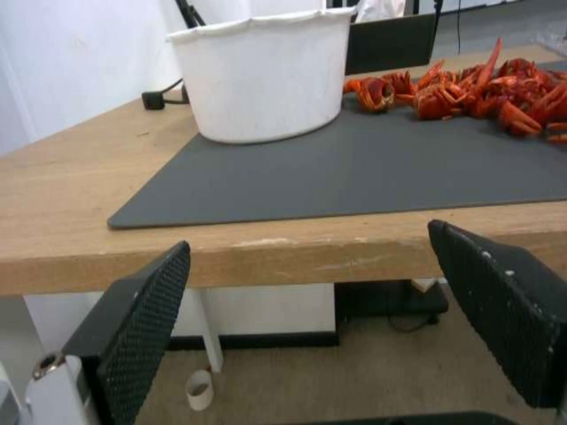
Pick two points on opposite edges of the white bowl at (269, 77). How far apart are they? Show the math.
True size ≈ 17.7 cm
Edges: (187, 89), (344, 67)
Size in the image = √((344 - 187)² + (89 - 67)²) = 159 px
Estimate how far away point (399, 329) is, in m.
1.10
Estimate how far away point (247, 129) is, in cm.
30.2
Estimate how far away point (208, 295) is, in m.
1.04
